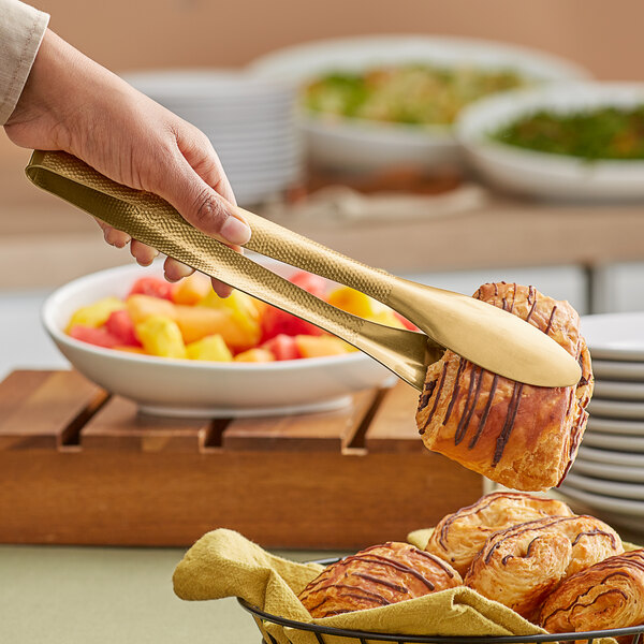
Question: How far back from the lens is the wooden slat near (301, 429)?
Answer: around 105.2 centimetres

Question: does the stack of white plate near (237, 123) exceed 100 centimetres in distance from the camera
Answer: yes

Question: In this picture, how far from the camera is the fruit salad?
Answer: around 110.9 centimetres

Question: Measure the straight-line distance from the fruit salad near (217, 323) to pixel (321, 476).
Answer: around 13.2 centimetres

